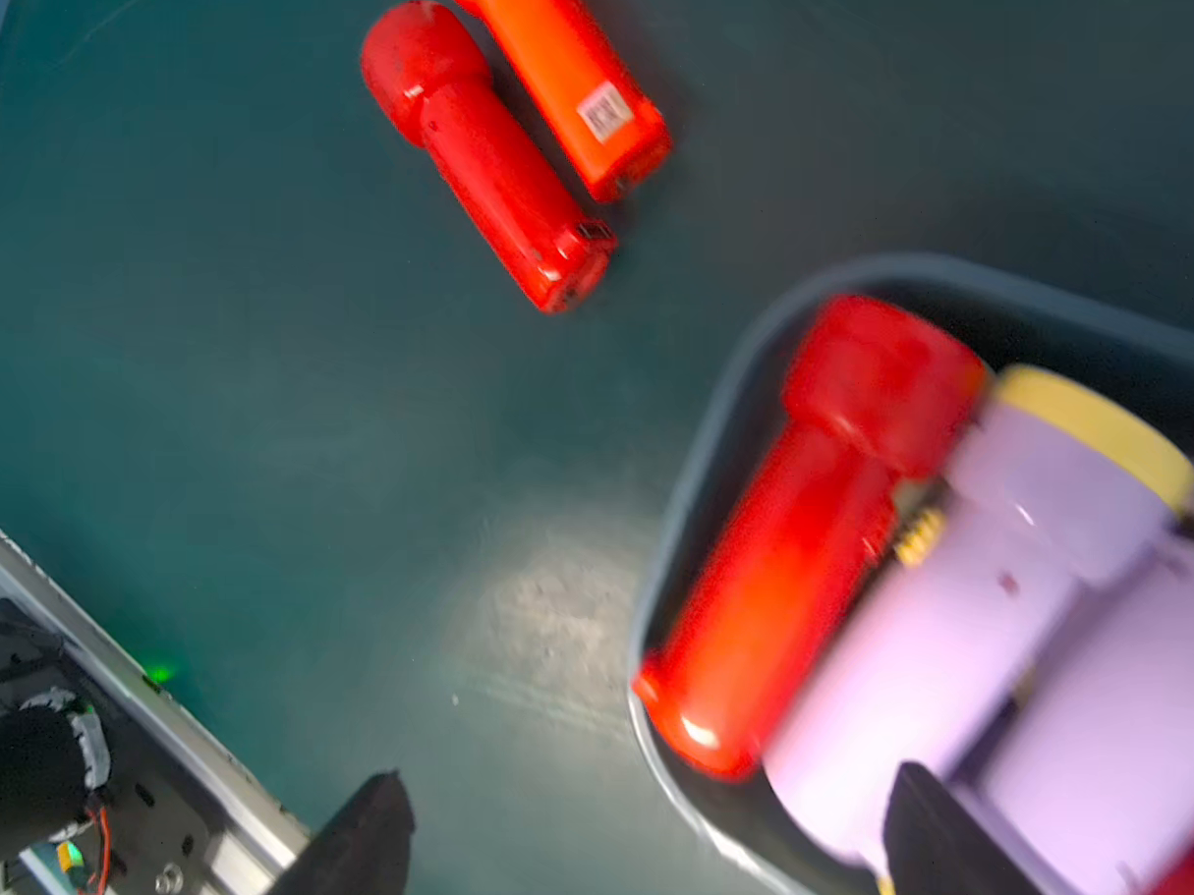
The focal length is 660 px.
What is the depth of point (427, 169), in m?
0.294
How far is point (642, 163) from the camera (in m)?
0.252
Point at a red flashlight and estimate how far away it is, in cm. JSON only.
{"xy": [426, 71], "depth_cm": 24.9}
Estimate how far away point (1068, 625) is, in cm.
16.3
